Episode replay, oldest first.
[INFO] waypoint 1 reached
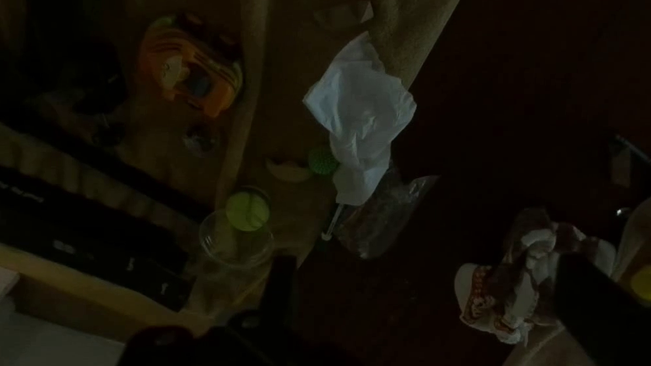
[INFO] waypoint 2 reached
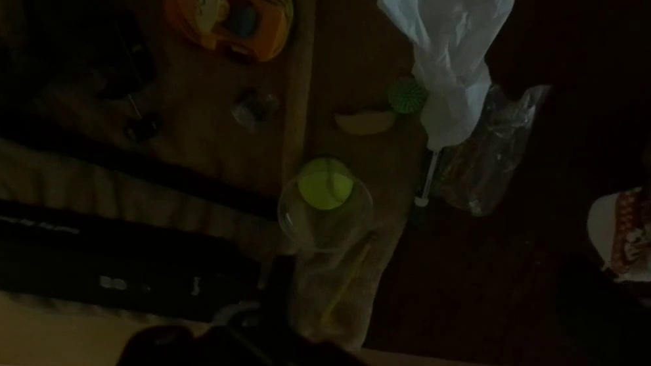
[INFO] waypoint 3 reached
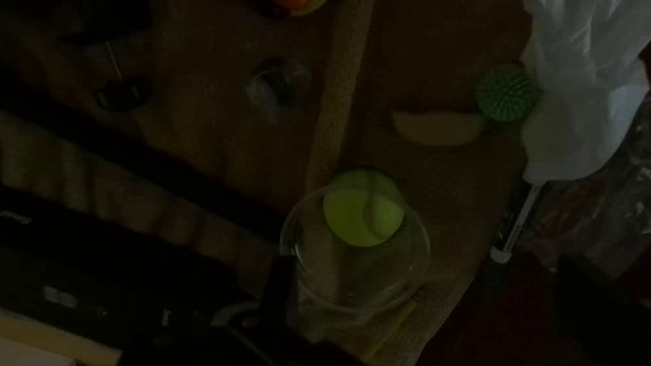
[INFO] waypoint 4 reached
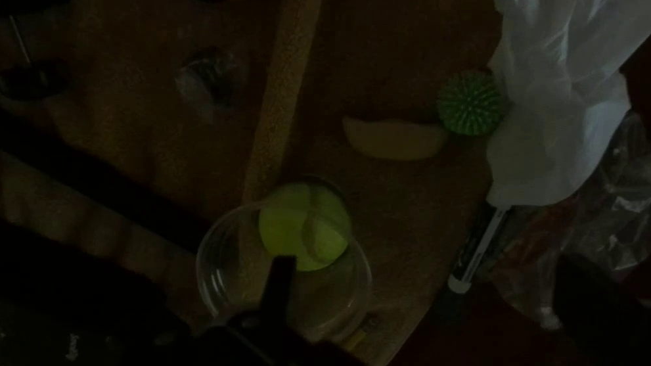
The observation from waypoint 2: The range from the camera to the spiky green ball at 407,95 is 19.8 inches.
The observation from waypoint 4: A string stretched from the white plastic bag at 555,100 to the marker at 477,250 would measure 4.9 inches.
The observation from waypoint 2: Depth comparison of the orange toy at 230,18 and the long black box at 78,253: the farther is the long black box.
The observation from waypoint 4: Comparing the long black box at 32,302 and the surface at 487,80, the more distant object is the long black box at 32,302.
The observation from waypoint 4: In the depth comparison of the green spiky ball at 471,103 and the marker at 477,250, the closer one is the green spiky ball.
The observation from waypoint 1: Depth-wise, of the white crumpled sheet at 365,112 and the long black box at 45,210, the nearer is the white crumpled sheet.
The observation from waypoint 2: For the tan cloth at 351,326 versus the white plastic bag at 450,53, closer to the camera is the white plastic bag.
